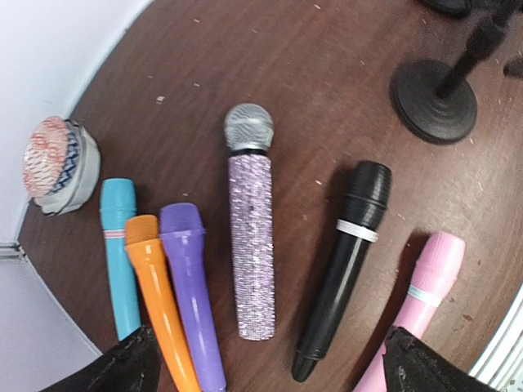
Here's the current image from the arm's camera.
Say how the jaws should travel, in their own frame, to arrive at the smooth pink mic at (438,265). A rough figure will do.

16 centimeters right; 5 centimeters down; 12 centimeters forward

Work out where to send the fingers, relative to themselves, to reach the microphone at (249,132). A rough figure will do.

2 centimeters left; 4 centimeters up; 20 centimeters forward

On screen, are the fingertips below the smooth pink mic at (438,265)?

yes

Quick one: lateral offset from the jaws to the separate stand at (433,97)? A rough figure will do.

18 centimeters right

